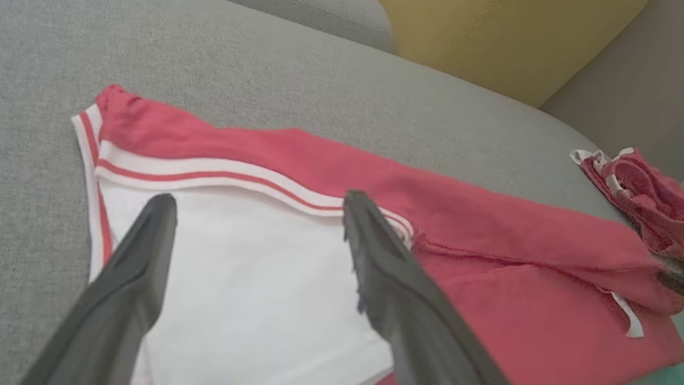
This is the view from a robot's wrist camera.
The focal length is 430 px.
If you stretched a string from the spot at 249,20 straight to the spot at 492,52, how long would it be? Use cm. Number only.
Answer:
49.2
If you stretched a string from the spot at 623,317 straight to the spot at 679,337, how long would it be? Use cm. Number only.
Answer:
7.4
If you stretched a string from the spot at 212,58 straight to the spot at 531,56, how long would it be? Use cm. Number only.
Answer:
64.0
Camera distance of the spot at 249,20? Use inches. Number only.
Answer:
14.5
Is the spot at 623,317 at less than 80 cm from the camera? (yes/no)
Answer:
yes
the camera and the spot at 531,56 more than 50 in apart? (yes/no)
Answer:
no
